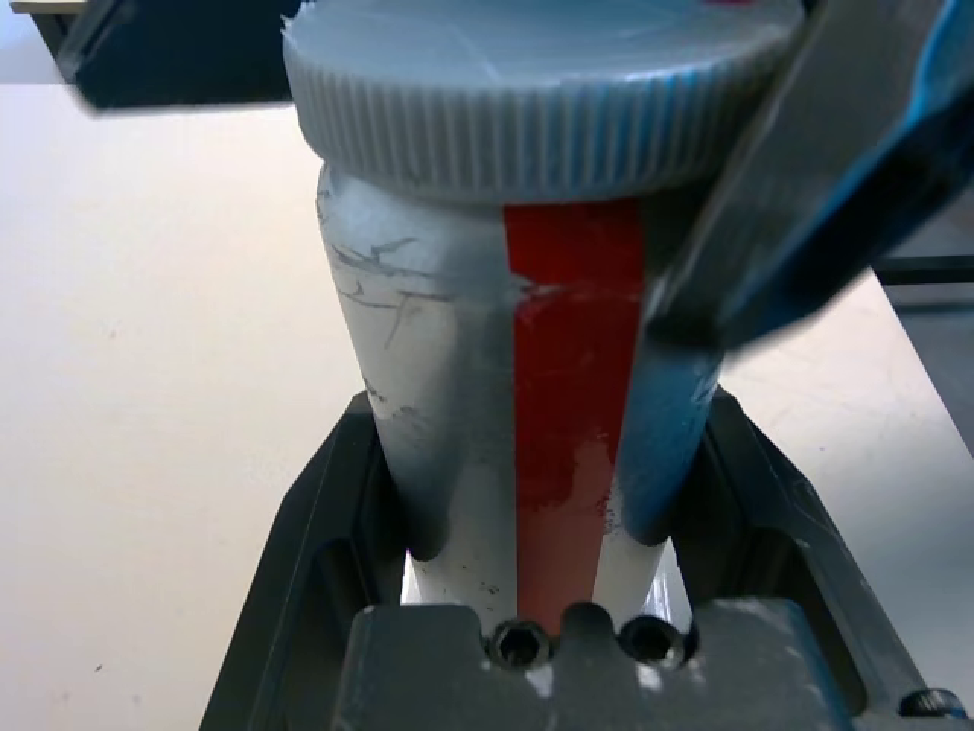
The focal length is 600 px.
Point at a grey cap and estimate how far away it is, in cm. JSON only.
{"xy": [461, 99], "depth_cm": 4.9}
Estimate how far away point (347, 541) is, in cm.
7.9
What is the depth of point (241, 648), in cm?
6.6
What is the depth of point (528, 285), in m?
0.058
